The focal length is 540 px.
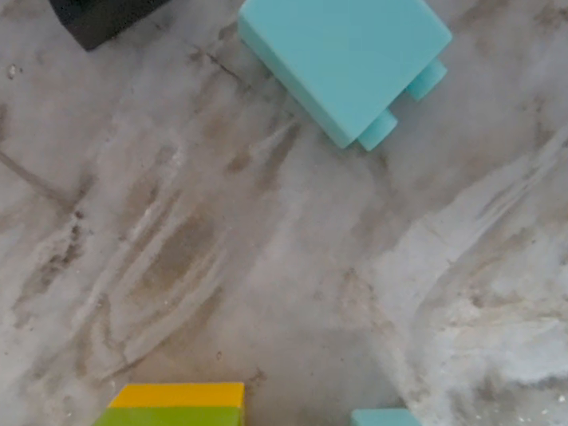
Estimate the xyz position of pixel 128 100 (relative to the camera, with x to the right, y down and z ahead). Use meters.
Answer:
(-0.041, -0.026, 0.138)

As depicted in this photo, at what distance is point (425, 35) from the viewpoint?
0.423ft

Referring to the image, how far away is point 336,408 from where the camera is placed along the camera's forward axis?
14.0 centimetres

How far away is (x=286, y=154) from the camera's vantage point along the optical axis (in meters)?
0.141

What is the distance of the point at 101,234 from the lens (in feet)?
0.448

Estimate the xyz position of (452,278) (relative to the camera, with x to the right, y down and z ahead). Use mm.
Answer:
(43, 17, 144)

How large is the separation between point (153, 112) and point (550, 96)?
0.101 m

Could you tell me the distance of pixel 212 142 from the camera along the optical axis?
0.140 m

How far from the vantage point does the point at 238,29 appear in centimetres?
13.6

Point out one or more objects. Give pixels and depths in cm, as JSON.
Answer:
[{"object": "tipped light blue brick", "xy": [344, 23], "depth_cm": 12.8}]

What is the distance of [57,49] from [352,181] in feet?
0.268

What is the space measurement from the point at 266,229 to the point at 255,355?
31mm

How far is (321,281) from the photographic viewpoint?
0.141m

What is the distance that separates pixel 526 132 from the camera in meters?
0.146
